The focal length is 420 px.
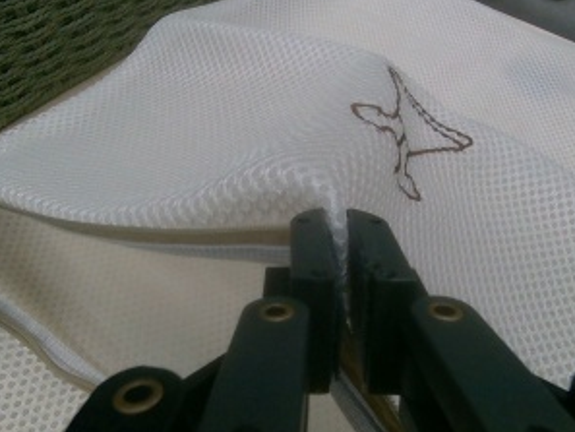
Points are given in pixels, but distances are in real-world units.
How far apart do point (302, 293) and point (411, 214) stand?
141 mm

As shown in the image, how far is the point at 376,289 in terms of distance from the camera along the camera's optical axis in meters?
0.07

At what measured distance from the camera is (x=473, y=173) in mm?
208

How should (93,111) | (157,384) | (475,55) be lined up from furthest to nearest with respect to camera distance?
(475,55)
(93,111)
(157,384)

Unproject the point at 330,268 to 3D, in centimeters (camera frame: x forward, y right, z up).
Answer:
(7.9, 0.8, -1.0)

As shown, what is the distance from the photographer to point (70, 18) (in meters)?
0.26

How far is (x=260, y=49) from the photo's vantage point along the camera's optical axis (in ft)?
0.77

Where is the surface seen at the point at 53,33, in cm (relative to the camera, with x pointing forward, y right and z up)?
(26.0, -14.4, 11.2)

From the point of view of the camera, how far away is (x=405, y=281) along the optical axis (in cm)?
7.4

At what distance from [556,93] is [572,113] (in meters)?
0.02

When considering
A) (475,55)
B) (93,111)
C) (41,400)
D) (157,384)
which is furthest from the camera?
(475,55)

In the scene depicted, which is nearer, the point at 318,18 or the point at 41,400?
the point at 41,400

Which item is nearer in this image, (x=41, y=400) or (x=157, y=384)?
(x=157, y=384)

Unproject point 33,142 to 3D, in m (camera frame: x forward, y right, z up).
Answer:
(0.216, -0.129, 0.038)

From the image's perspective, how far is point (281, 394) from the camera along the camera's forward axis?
52 mm

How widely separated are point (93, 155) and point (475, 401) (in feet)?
0.69

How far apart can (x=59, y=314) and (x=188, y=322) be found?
0.06m

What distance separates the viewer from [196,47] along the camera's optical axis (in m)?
0.25

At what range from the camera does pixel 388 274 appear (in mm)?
77

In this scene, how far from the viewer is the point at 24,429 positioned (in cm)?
15.5

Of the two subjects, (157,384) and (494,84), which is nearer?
(157,384)

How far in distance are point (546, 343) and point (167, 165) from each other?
19.3 centimetres
